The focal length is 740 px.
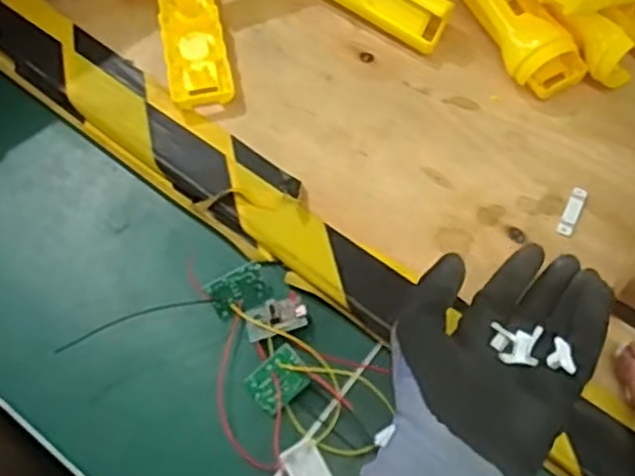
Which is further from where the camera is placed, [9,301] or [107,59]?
[107,59]

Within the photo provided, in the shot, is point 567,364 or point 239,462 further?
point 239,462

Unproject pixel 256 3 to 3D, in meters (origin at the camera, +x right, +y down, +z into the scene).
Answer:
(-0.046, -0.182, 0.572)

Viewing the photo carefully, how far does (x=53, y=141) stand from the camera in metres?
0.536

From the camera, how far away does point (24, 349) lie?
0.481 metres

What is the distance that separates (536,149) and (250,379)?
241 millimetres

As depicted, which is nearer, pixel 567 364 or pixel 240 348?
pixel 567 364

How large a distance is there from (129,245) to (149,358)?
0.266 ft

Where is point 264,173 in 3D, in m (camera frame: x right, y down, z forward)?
(-0.033, -0.043, 0.497)

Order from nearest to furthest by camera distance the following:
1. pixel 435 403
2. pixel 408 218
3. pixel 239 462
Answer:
pixel 435 403 → pixel 239 462 → pixel 408 218

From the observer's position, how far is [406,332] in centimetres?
37.4

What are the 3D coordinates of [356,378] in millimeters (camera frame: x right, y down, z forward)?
(25, 83, 451)

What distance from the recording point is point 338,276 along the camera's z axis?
463 millimetres

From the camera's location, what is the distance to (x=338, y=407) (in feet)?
1.456

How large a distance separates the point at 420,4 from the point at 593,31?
0.409ft

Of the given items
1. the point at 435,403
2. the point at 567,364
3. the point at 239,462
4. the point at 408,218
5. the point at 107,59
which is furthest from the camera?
the point at 107,59

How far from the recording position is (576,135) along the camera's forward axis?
500mm

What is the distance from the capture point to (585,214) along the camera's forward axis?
0.471 meters

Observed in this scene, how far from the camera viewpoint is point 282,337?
1.499 ft

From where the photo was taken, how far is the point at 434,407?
34.2 centimetres

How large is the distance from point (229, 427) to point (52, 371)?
114 mm

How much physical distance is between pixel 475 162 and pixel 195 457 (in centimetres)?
25.3

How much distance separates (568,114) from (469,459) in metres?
0.278
